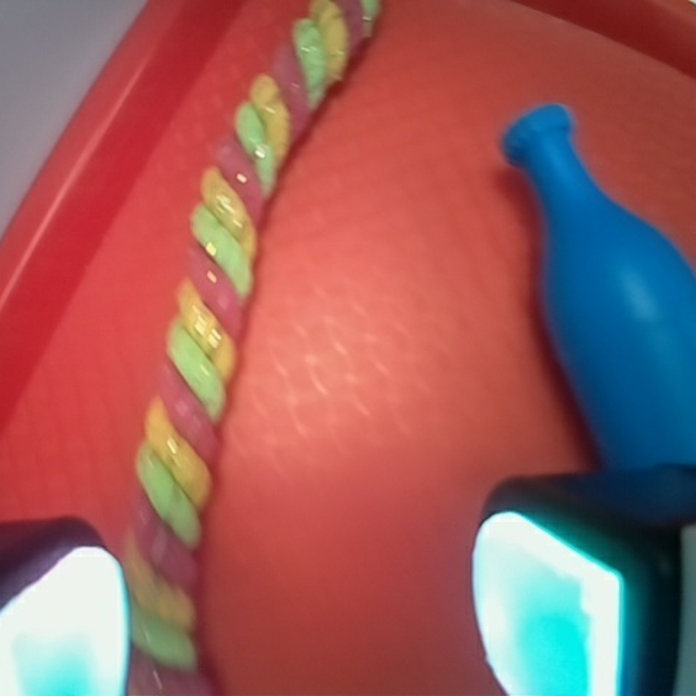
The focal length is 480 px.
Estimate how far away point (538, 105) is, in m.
0.130
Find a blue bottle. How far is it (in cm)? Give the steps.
Pixel: (647, 358)
Endpoints: (549, 331), (690, 269)
Span in the image = √((690 − 549)² + (331 − 269)²) = 154 px
True span ≈ 3.1 cm
Distance from the camera = focal length × true span / span in the image = 480 × 3.1 / 154 = 9.7 cm
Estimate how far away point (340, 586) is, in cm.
11.6
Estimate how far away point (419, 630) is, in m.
0.112
